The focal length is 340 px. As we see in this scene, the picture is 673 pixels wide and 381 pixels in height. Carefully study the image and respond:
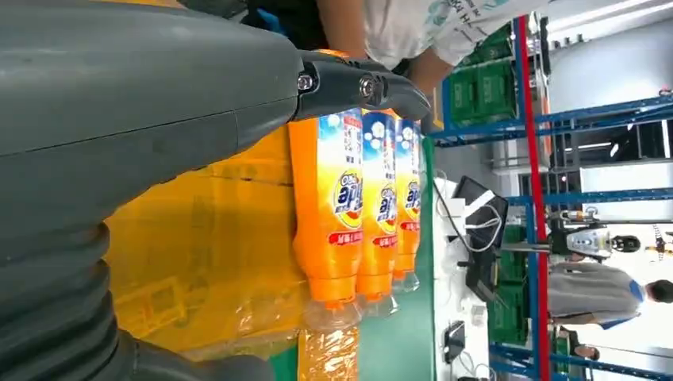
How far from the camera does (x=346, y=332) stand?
456mm

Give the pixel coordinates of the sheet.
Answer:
[198, 239]

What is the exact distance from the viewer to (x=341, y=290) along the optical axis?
1.189 ft

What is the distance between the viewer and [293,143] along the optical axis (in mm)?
356

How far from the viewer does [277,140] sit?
363 millimetres

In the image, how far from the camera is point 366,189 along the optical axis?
0.410 meters

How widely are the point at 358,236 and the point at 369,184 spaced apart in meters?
0.071

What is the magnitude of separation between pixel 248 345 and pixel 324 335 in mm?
123

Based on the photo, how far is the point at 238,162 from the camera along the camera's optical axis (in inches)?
12.49

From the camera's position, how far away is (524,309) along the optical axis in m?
2.164

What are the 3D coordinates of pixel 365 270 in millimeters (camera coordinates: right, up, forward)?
(29, -96, 421)

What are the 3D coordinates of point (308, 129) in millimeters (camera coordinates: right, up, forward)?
(-34, 64, 346)

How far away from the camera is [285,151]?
0.373 metres
